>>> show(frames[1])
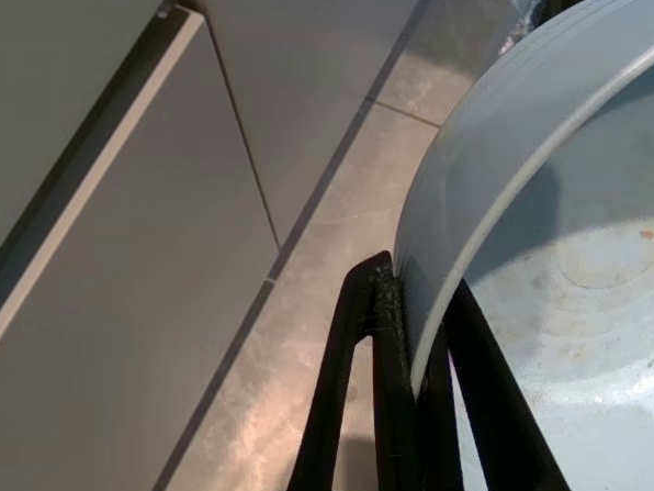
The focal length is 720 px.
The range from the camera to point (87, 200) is 31.4 centimetres.
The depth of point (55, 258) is 30.7 centimetres.
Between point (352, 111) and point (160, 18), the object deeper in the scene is point (352, 111).
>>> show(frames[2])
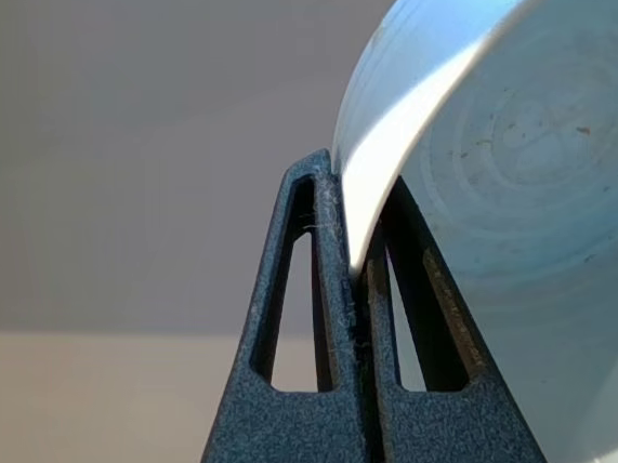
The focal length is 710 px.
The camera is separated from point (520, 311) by 19.8 centimetres.
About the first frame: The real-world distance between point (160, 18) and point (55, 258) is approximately 11.9 centimetres.
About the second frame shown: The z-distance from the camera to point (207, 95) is 26.8 centimetres.
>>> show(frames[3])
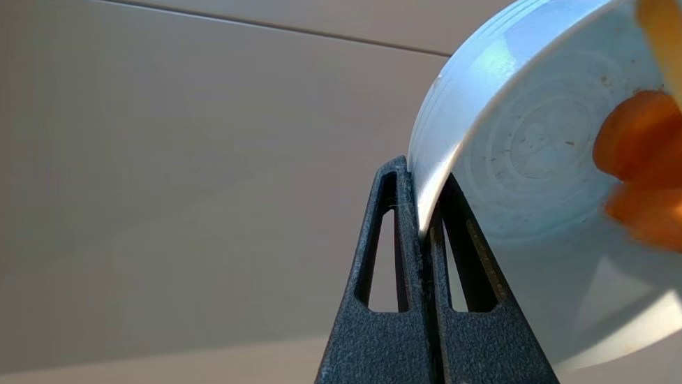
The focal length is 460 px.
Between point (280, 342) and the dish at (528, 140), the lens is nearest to the dish at (528, 140).
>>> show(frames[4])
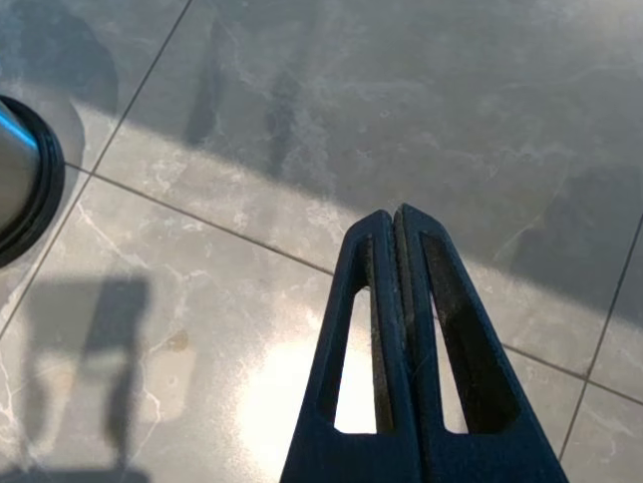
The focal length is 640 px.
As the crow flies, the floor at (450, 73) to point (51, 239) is 48.4 centimetres.
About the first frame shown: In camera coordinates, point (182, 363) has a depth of 50.5 centimetres.
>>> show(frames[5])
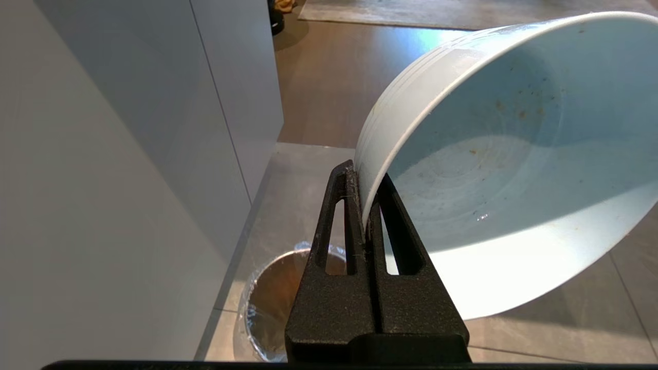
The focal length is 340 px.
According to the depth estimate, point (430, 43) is 155.1 centimetres from the camera.
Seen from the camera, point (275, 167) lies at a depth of 103.8 centimetres.
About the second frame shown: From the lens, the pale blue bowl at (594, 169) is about 18.0 centimetres away.
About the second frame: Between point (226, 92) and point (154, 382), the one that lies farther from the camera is point (226, 92).
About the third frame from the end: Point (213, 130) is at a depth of 27.7 centimetres.
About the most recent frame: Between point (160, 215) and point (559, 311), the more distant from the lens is point (559, 311).
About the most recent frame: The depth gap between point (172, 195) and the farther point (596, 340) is 23.2 centimetres.
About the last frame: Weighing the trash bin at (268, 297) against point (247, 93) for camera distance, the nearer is the trash bin at (268, 297).
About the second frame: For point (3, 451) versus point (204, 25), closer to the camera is point (3, 451).
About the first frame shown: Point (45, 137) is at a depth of 27.7 centimetres.
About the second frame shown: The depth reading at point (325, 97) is 29.2 centimetres.
